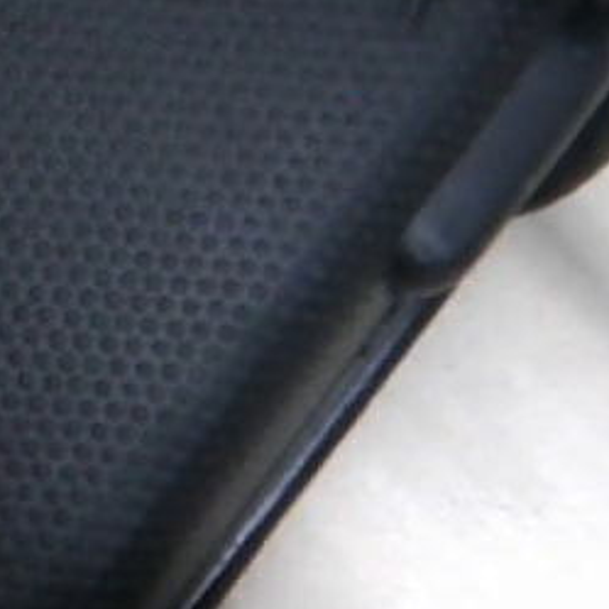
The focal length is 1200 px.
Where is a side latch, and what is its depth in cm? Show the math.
Position in the image: (497, 157)
Edge pixels: (407, 294), (602, 34)
Size in pixels = √((602 - 407)² + (294 - 34)²) = 325 px
Physical size ≈ 2.9 cm
Depth = focal length · physical size / size in pixels = 1200 · 2.9 / 325 = 10.7 cm
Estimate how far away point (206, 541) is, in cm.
10.9
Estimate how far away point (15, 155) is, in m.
0.11
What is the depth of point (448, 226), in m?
0.10
